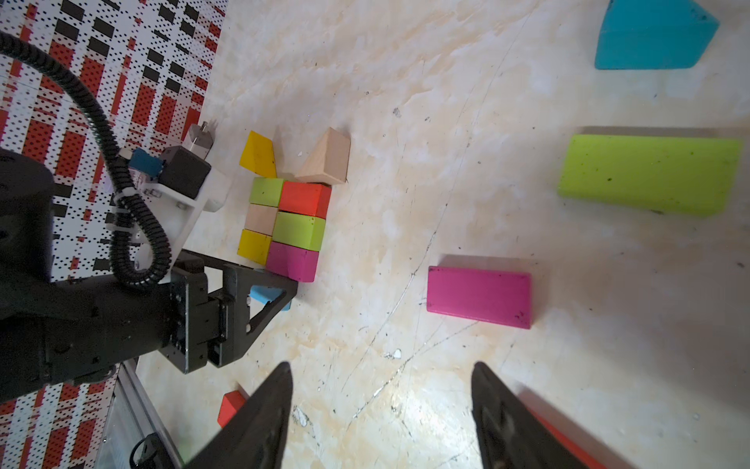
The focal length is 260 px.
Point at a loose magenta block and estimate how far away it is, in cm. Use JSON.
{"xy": [478, 298], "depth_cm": 15.6}
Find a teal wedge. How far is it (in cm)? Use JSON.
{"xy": [653, 34], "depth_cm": 12.3}
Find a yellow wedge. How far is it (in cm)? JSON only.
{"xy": [258, 154], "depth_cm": 30.7}
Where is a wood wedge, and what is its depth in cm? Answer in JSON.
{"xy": [326, 158], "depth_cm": 23.2}
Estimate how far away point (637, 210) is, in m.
0.135
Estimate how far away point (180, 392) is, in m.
0.370
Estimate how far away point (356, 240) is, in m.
0.234
